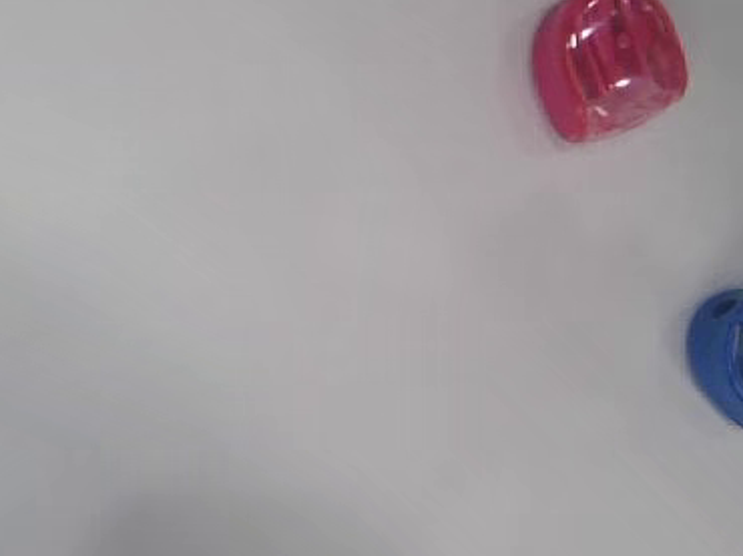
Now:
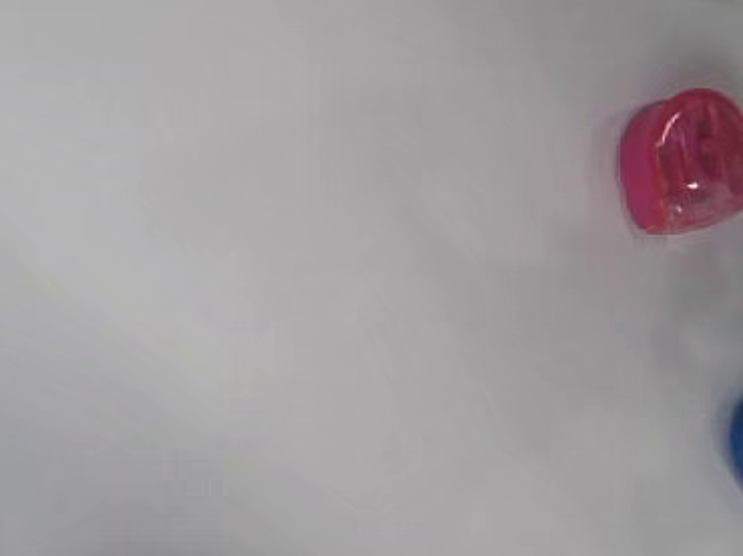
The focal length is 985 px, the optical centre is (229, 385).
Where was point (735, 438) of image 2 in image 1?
[693, 348]
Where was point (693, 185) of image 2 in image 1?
[619, 84]
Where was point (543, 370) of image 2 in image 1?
[478, 303]
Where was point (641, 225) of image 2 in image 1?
[563, 135]
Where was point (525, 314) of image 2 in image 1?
[451, 246]
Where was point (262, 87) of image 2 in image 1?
[136, 40]
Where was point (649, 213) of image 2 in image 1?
[571, 121]
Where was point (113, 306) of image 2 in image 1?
[9, 294]
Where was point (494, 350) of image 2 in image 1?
[424, 288]
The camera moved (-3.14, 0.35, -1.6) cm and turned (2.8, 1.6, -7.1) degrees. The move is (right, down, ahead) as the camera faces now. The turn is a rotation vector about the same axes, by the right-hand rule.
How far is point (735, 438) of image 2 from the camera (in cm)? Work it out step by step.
In image 1: (693, 348)
Lens distortion: small
With the camera's turn undone = (693, 348) rotated by (-2.8, -1.6, 7.1) degrees = (658, 451)
Parallax in x = 658 - 735 = -77 px
Pixels from centre = 658 - 229 = 429 px
Depth = (focal length * move right - pixels from centre * move ahead) / parallax = (985 * (-3.14) - 429 * (-1.6)) / (-77) = (-3092.9 - (-686.4)) / (-77) = -2406.5 / (-77) = 31.3 cm
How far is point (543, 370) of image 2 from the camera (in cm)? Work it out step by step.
In image 1: (478, 303)
Lens distortion: small
With the camera's turn undone = (478, 303) rotated by (-2.8, -1.6, 7.1) degrees = (454, 381)
Parallax in x = 454 - 543 = -89 px
Pixels from centre = 454 - 229 = 225 px
Depth = (focal length * move right - pixels from centre * move ahead) / parallax = (985 * (-3.14) - 225 * (-1.6)) / (-89) = (-3092.9 - (-360)) / (-89) = -2732.9 / (-89) = 30.7 cm
